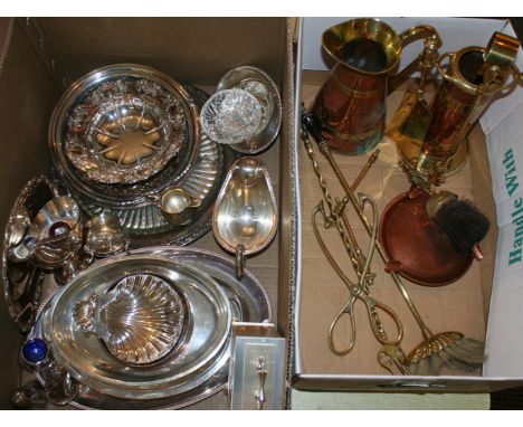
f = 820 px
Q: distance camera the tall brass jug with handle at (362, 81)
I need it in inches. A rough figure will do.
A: 48 in
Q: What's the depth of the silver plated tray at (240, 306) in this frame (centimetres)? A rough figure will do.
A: 124 cm
